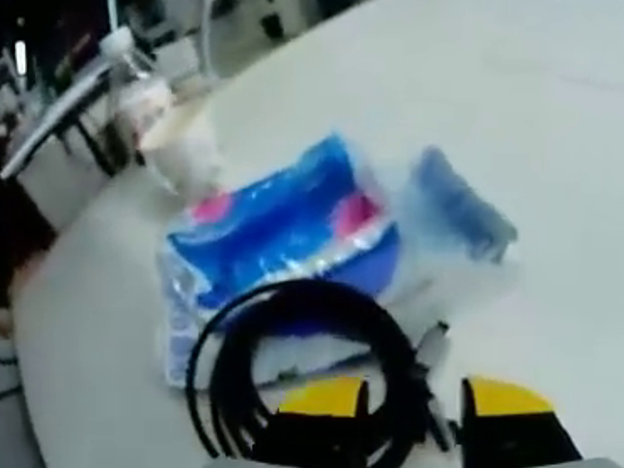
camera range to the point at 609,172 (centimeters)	17
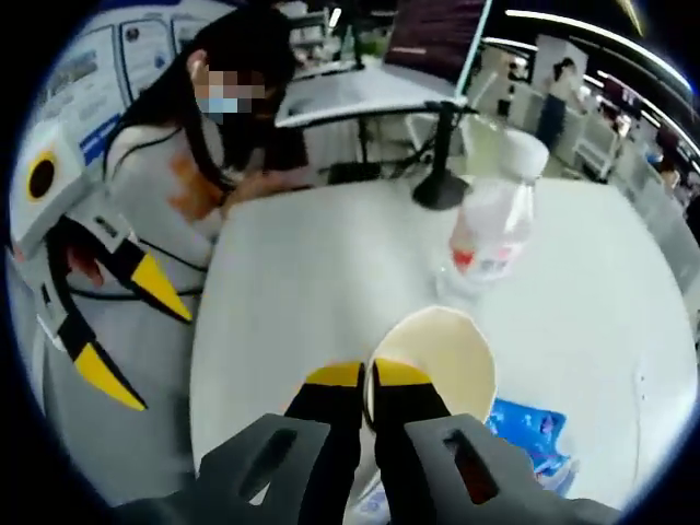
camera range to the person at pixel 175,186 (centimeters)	38
